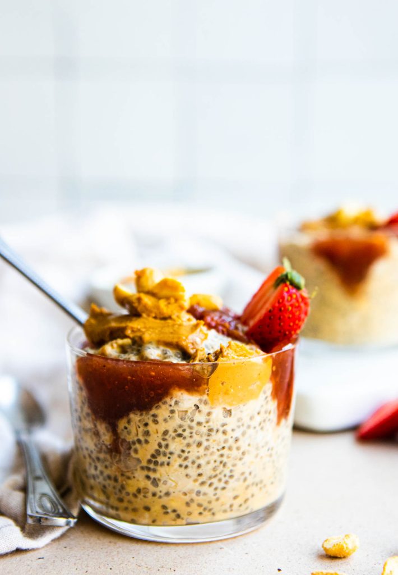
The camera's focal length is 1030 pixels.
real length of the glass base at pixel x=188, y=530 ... 0.07 metres
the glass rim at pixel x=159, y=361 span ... 0.08 metres
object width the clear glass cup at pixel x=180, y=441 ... 0.08 metres
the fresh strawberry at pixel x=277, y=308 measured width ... 0.02 metres
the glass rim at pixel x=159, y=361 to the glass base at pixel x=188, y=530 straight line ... 0.06 metres
